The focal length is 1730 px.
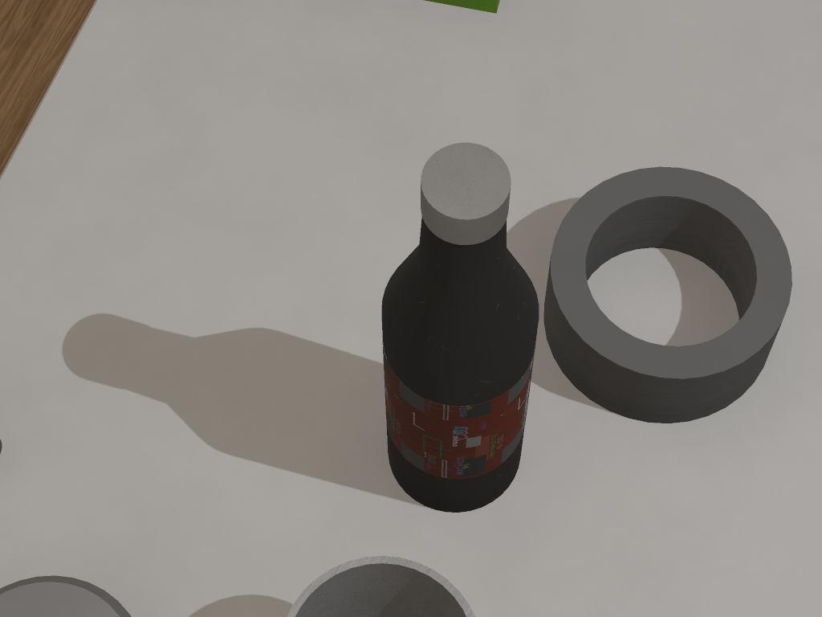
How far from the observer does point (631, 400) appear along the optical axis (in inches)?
30.28

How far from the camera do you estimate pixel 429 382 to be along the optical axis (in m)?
0.65

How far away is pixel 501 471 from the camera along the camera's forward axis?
29.18 inches

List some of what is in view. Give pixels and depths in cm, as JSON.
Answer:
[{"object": "bottle", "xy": [458, 339], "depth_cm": 62.8}]

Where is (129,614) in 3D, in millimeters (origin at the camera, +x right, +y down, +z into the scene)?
(-116, 126, 714)

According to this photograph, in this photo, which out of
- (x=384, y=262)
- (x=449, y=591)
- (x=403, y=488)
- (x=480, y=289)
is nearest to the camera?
(x=480, y=289)

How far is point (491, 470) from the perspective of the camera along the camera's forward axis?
732 millimetres

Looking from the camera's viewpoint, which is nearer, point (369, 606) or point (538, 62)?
point (369, 606)

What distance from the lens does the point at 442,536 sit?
0.76 metres

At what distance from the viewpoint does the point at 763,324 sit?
0.75m

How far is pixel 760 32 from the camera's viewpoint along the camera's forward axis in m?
0.88

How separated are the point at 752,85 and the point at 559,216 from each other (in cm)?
12.6

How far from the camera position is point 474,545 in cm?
75.8

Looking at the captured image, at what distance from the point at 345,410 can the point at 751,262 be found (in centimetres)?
19.5

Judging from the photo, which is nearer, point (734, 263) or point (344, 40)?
point (734, 263)

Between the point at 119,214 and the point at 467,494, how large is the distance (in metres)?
0.23

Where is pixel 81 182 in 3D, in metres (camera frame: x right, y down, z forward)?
(-0.161, -0.061, 0.845)

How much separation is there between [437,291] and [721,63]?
32.2cm
